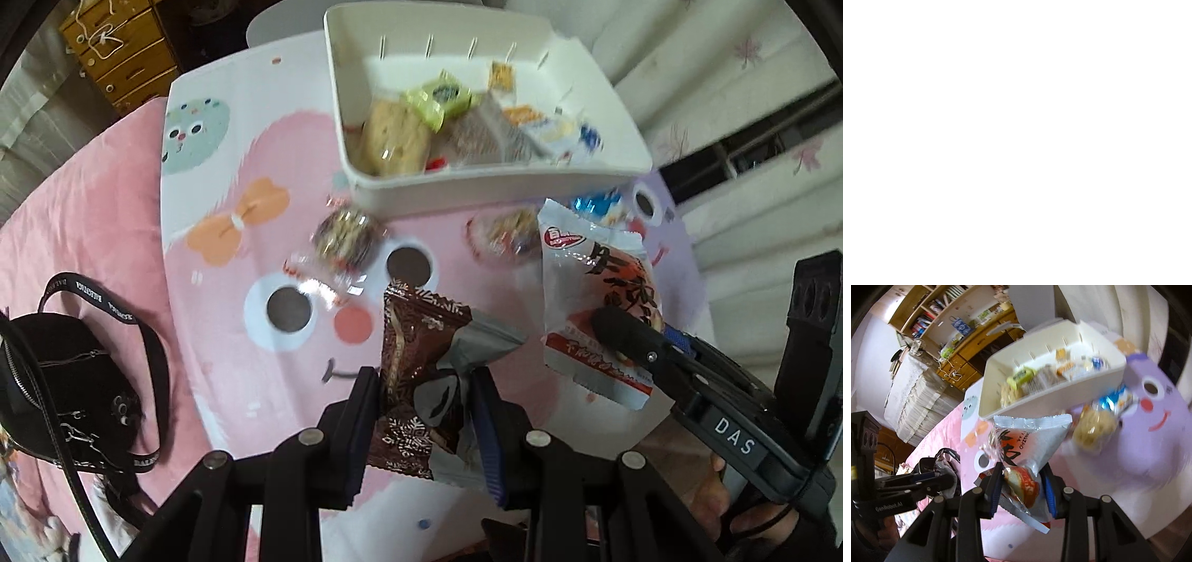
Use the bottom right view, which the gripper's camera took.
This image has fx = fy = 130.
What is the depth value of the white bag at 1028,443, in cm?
11.0 cm.
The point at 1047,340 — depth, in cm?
31.7 cm.
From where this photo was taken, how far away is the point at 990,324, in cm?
82.7 cm.
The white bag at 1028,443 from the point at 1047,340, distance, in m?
0.358 m.
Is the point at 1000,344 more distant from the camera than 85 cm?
Yes.
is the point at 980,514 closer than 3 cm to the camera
No.
